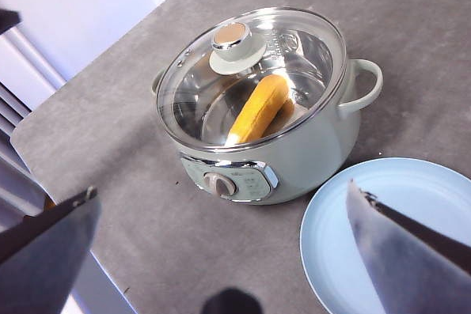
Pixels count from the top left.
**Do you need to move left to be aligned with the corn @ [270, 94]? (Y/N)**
N

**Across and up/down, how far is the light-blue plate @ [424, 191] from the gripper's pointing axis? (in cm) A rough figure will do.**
22 centimeters to the right, 14 centimeters down

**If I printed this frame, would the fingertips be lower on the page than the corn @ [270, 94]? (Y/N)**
Y

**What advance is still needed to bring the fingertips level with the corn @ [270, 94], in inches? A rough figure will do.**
13 inches

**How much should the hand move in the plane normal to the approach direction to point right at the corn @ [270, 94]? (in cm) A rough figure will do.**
6 centimeters to the right, 5 centimeters down

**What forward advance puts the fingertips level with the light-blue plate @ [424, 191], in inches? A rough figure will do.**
9 inches

